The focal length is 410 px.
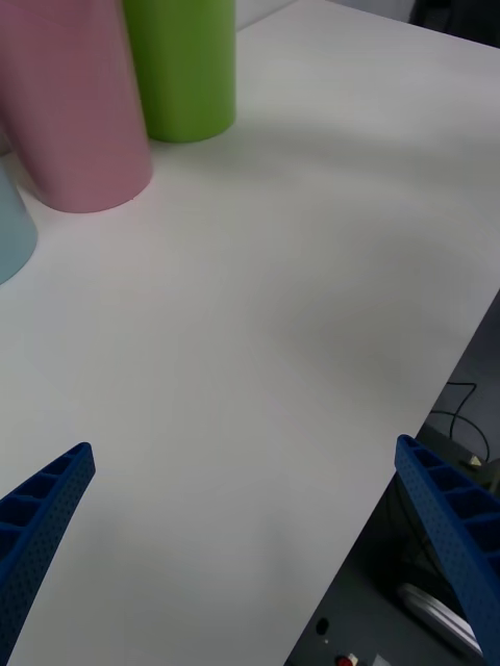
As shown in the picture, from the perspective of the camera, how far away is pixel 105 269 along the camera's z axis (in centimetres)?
42.1

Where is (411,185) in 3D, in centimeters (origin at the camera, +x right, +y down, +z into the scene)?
(20.1, -18.3, 49.9)

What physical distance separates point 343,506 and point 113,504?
0.16m

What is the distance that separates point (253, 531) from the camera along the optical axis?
0.910 ft

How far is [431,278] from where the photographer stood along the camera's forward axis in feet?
1.33

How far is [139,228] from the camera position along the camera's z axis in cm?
45.6

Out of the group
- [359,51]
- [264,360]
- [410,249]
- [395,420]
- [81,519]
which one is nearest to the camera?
[81,519]

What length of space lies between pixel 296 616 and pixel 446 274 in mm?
330

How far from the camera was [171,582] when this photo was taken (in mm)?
262

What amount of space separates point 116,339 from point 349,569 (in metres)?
0.76

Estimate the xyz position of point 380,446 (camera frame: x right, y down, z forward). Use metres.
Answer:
(0.099, 0.084, 0.306)

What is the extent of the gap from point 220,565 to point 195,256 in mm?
290

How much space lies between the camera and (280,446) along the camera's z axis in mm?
312

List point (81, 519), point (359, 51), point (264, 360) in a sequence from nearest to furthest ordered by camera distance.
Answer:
point (81, 519) → point (264, 360) → point (359, 51)

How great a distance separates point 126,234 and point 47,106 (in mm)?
136

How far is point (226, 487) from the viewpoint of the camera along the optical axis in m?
0.30

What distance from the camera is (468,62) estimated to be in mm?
675

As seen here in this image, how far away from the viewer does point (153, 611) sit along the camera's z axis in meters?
0.25

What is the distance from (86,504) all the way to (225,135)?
1.581 ft

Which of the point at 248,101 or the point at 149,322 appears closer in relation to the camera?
the point at 149,322

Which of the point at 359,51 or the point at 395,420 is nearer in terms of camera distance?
the point at 395,420

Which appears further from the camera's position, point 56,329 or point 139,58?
point 139,58

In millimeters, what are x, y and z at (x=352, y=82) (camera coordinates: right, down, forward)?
(164, -398, 638)
